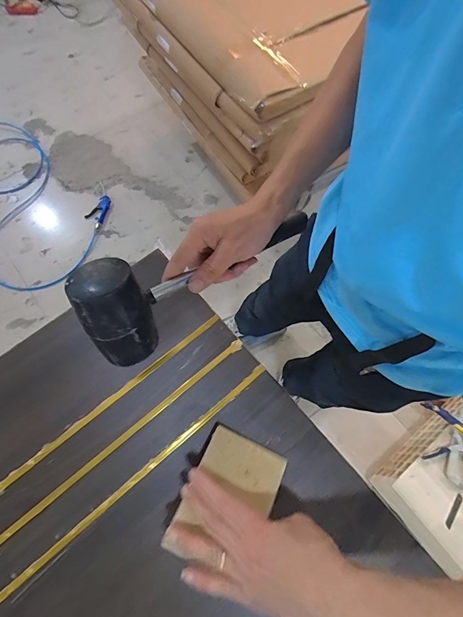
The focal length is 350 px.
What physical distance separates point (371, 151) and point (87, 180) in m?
1.621

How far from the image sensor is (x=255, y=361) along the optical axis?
49.5 cm

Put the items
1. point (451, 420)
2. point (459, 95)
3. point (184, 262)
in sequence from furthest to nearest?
point (451, 420), point (184, 262), point (459, 95)

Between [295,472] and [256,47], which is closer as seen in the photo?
[295,472]

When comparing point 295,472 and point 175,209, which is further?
point 175,209

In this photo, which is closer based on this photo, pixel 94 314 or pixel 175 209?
pixel 94 314

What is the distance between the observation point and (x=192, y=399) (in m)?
0.476

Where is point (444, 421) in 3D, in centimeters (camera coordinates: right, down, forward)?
(69.7, 37.2, 114.6)

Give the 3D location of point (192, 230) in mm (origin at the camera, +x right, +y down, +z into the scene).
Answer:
(-42, -85, 382)

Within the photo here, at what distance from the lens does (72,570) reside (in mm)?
404

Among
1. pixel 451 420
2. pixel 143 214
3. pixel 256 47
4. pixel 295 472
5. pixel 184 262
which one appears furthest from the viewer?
pixel 143 214

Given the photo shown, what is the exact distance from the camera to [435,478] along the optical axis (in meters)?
1.045

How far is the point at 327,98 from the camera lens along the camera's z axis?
0.382 metres

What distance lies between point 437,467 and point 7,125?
2.365 meters

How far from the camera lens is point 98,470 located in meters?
0.440

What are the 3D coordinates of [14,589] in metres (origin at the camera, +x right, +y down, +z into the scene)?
(-0.244, 0.316, 0.394)

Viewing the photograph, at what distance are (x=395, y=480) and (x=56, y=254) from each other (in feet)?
5.002

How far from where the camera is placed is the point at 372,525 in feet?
1.406

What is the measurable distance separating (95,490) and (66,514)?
1.61 inches

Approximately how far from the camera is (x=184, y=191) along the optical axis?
166.3 centimetres

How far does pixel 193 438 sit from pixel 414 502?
0.902 meters

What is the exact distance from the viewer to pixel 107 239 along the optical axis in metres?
1.532

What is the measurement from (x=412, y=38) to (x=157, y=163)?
1630mm
